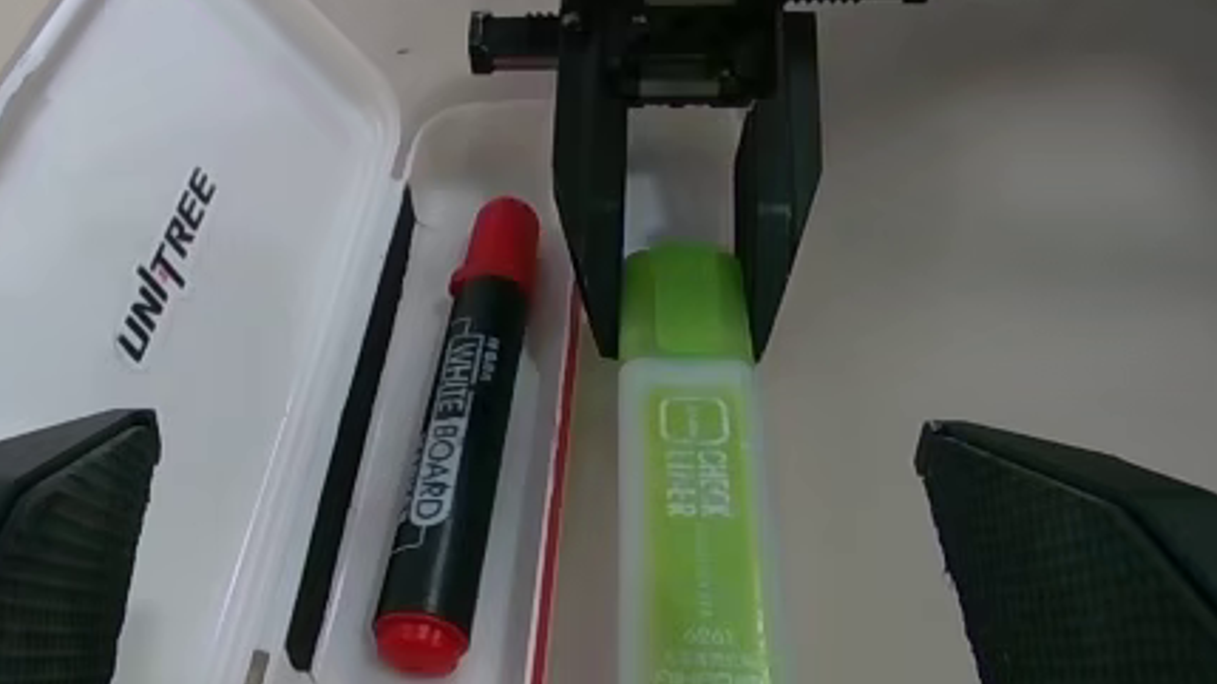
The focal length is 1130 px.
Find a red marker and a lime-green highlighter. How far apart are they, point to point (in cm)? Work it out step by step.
Red marker: pixel (449, 435), depth: about 23.5 cm
Lime-green highlighter: pixel (699, 515), depth: about 19.5 cm
Gap across the image: about 4.5 cm
Depth gap = 23.5 - 19.5 = 4.0 cm
Distance = sqrt(gap across the image^2 + depth gap^2) = sqrt(4.5^2 + 4.0^2) = 6.0 cm
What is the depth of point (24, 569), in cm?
7.3
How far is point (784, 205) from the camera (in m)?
0.230
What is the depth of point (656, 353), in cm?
22.2
